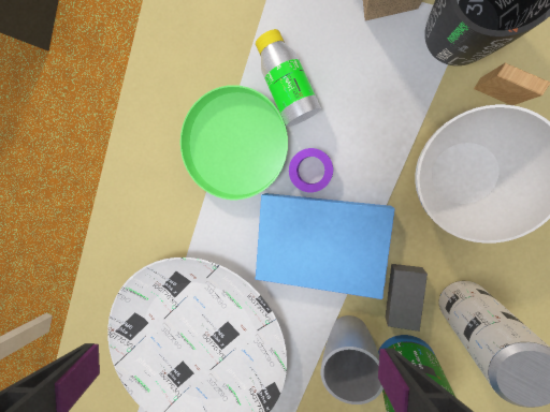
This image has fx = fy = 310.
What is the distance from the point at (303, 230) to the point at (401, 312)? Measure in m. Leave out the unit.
0.14

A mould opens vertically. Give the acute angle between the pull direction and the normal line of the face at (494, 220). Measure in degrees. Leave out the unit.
64

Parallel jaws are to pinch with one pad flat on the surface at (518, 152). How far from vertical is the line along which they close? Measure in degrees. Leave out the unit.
58

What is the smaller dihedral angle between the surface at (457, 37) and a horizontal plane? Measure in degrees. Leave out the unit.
88

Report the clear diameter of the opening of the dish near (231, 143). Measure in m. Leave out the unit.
0.13

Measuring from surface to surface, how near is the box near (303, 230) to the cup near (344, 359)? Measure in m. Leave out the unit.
0.03

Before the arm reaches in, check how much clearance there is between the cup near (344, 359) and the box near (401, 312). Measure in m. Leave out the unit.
0.02

